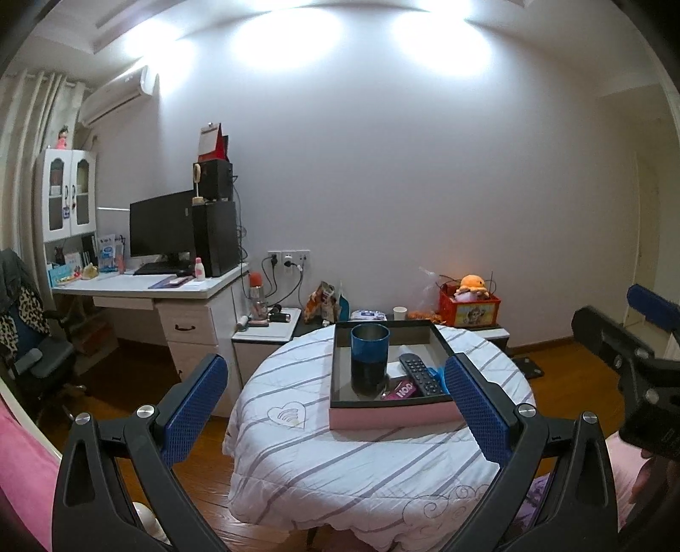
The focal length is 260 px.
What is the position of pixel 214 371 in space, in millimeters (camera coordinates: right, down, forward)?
(-48, 38, 94)

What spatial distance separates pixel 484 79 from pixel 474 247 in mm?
1156

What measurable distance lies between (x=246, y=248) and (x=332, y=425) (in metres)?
1.288

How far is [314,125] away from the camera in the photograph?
1.261m

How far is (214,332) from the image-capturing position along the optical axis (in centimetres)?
103.9

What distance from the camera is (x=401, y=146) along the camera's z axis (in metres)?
1.271

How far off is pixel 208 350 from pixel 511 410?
47.05 inches

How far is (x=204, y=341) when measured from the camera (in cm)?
104.2

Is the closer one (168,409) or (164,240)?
(168,409)

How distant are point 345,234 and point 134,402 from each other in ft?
5.434

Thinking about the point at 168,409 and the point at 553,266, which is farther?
the point at 553,266

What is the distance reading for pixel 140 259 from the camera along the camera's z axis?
4.797 feet

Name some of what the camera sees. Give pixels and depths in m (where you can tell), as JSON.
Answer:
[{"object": "orange plush", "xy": [472, 284], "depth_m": 1.298}, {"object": "black remote", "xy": [421, 376], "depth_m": 0.417}, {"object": "striped white cloth", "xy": [340, 467], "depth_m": 0.275}, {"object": "office chair", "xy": [34, 340]}, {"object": "white desk", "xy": [171, 293], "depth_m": 0.977}, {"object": "magenta pack", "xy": [402, 390], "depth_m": 0.389}]

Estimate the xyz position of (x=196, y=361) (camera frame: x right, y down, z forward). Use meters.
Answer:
(-0.637, 0.389, 1.073)

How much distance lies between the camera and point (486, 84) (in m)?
1.115

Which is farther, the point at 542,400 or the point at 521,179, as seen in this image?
the point at 521,179

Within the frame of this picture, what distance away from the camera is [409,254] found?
4.668 feet

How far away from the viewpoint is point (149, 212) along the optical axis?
4.139ft
